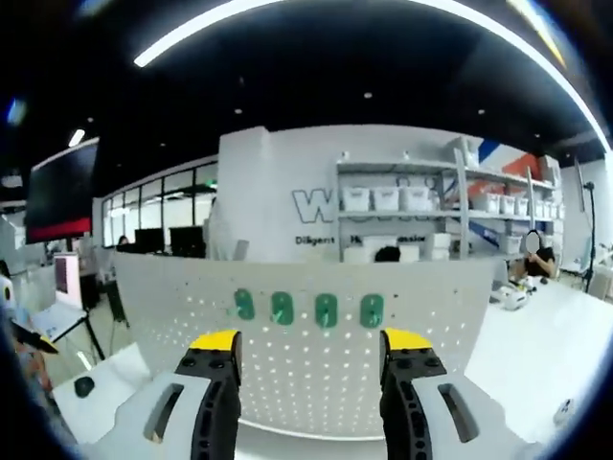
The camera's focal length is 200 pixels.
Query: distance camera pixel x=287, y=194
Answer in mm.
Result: It's roughly 2750 mm from the lens.
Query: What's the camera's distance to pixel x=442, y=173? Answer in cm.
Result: Maybe 222.2 cm.
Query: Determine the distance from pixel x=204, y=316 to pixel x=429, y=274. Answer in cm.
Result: Approximately 30.5 cm.
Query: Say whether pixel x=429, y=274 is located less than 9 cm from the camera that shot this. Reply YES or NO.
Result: NO
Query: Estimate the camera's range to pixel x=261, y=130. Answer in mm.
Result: It's roughly 2516 mm from the lens.
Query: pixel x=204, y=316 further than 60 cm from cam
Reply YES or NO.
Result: NO
